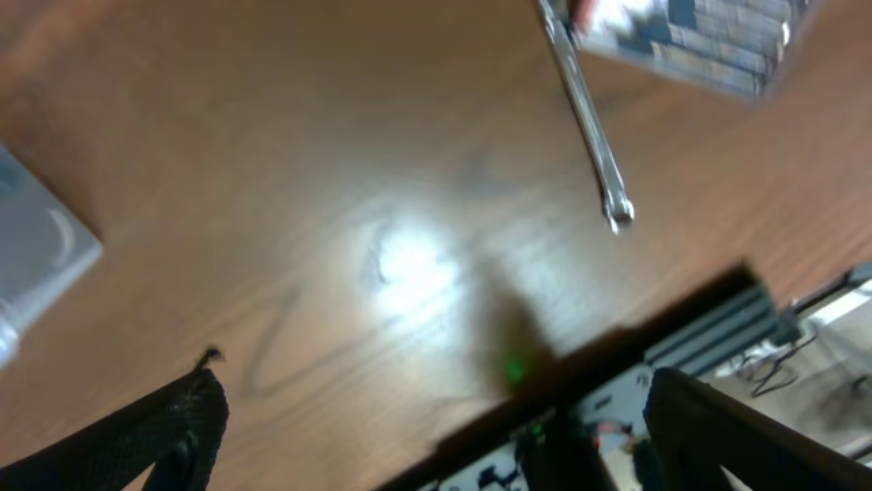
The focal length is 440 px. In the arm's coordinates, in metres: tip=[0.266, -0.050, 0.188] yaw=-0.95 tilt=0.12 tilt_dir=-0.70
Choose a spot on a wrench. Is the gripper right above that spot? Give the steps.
Wrench: at (616, 203)
Where the gripper would land: (398, 174)
Offset right in the picture ≈ 0.149 m
Offset up in the picture ≈ -0.023 m
Picture right, in the arm's axes = (cos(yaw), sin(yaw)) = (cos(-0.95), sin(-0.95)) = (0.582, -0.813)
Picture up, in the arm's axes = (-sin(yaw), cos(yaw)) = (0.813, 0.582)
Move = offset right · picture right + offset up · picture up = 0.149 · (0.582, -0.813) + (-0.023) · (0.813, 0.582) = (0.068, -0.135) m
Goal = tip + move = (0.266, -0.050) + (0.068, -0.135) = (0.334, -0.185) m
Distance to move = √(0.068² + (-0.135)²) = 0.151 m
Lined up (within 0.02 m)? 0.151 ≥ 0.02, so no
